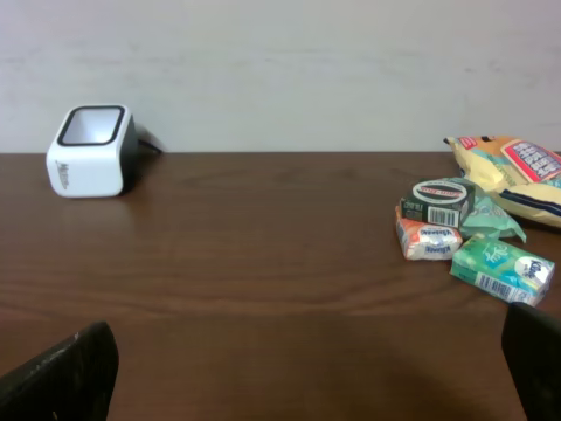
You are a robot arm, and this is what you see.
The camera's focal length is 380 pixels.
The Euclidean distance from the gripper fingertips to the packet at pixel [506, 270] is 0.295 m.
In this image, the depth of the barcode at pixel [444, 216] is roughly 0.385 m.
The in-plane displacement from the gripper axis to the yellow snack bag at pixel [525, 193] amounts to 0.231 m right and 0.076 m down.
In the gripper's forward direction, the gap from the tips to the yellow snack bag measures 0.290 m.
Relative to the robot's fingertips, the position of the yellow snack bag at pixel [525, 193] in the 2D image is higher.
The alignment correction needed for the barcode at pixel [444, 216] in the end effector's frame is 0.146 m right and 0.096 m down.
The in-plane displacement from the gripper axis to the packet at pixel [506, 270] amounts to 0.179 m right and 0.114 m down.
